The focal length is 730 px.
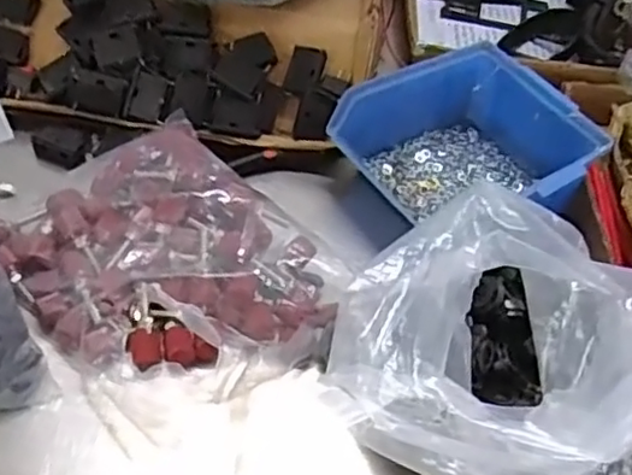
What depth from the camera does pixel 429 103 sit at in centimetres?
50.9

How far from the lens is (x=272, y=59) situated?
50.3cm

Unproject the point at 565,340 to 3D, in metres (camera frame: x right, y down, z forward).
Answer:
(0.121, 0.050, 0.355)

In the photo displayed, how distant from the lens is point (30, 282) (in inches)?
16.09

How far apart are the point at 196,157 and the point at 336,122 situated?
0.092 metres

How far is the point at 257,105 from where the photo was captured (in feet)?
1.642

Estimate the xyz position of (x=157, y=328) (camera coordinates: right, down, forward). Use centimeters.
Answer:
(-8.7, 5.0, 39.8)

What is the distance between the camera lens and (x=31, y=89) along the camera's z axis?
1.686 ft

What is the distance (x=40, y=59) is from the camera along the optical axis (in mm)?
514

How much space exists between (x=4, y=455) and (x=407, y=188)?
28.8 cm

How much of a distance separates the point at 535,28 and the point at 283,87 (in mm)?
230

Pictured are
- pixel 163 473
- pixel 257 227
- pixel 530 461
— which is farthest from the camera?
pixel 257 227

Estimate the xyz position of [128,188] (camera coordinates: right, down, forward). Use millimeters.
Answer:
(-113, -29, 439)

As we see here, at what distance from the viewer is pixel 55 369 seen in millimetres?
389

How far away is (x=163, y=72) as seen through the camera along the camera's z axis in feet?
1.652

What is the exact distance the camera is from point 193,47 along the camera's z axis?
0.509 metres

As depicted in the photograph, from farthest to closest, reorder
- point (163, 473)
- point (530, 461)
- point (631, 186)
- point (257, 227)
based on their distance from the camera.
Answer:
point (631, 186) > point (257, 227) > point (163, 473) > point (530, 461)

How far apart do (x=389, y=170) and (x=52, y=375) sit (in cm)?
25.0

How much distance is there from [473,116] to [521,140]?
4.7 cm

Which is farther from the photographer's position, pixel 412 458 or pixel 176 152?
pixel 176 152

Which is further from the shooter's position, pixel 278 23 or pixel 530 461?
pixel 278 23

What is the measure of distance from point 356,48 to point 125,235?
0.704 feet

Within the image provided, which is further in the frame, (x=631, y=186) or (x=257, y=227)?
(x=631, y=186)
